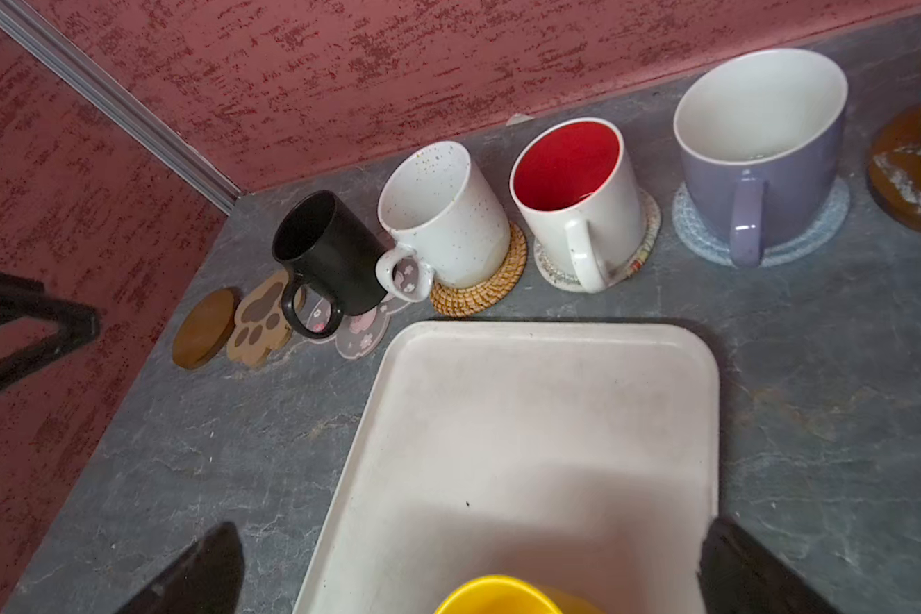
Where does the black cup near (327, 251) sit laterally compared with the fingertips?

Estimate: 12.0 cm to the left.

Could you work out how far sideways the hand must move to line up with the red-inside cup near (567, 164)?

Around 8.6 cm to the right.

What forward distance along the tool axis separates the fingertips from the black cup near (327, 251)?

Something like 33.3 cm.

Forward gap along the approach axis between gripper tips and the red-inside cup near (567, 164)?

Approximately 30.8 cm.

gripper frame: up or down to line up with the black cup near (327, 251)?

Move down.

